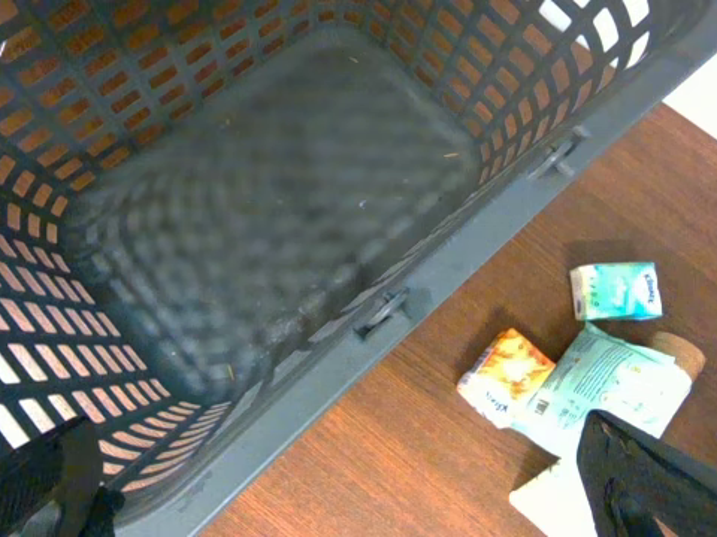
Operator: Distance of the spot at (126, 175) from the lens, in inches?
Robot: 15.8 in
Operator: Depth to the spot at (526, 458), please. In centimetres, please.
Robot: 44.2 cm
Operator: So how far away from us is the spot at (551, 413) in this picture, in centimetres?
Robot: 41.5 cm
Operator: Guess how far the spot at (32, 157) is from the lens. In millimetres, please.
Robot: 332 mm
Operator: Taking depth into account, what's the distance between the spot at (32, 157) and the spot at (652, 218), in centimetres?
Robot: 56.4 cm
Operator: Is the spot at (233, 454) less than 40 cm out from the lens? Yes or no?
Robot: yes
